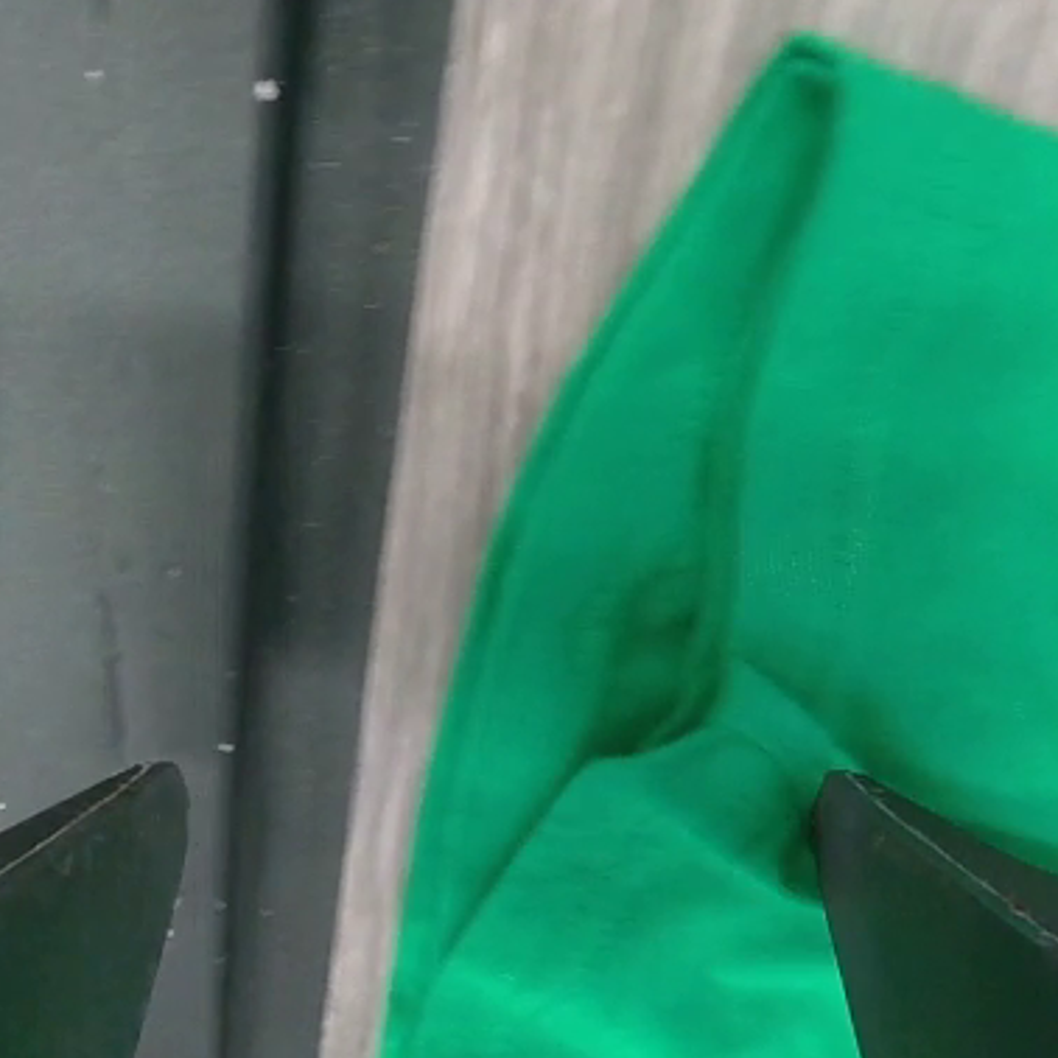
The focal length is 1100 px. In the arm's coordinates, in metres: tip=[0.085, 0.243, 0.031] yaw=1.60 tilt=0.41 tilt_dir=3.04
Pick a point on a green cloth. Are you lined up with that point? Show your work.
Green cloth: at (967, 468)
Where the gripper would land: (489, 735)
Gap right in the image ~ 0.062 m
Gap up in the image ~ 0.042 m
Image right, in the arm's axes = (cos(yaw), sin(yaw)) = (cos(1.60), sin(1.60)) = (-0.029, 1.000)
Image up, in the arm's axes = (-sin(yaw), cos(yaw)) = (-1.000, -0.029)
Move = gap right * image right + gap up * image up = 0.062 * (-0.029, 1.000) + 0.042 * (-1.000, -0.029) = (-0.044, 0.061) m
Target = tip + move = (0.085, 0.243) + (-0.044, 0.061) = (0.041, 0.304) m
Length of the move = sqrt((-0.044)**2 + 0.061**2) = 0.075 m
Lined up (within 0.02 m)? 0.075 >= 0.02, so no
